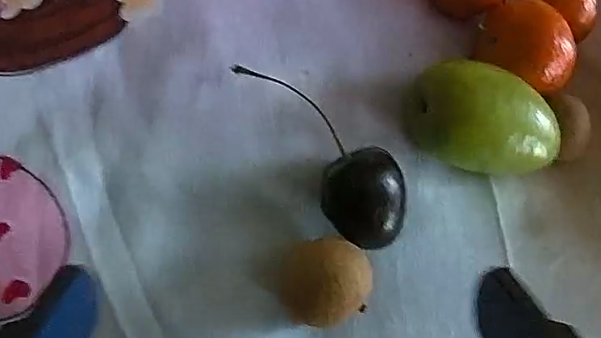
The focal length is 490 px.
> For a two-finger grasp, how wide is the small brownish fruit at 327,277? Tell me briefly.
Around 2.6 cm across.
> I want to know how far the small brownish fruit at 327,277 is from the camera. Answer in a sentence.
Its depth is about 12.6 cm.
